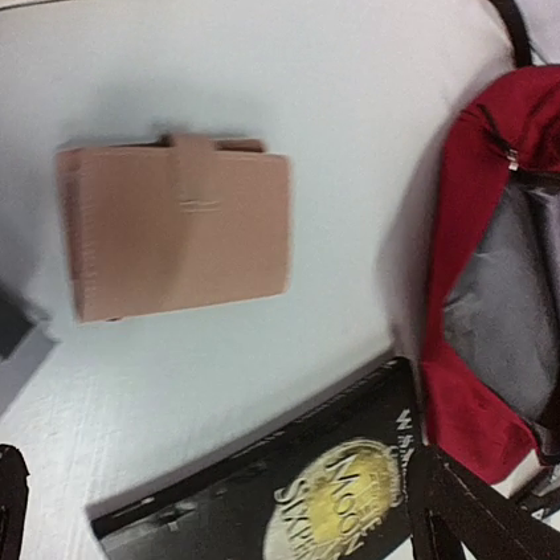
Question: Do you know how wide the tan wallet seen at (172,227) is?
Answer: It measures about 10.7 centimeters.

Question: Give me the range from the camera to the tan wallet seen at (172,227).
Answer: Around 19.4 centimeters.

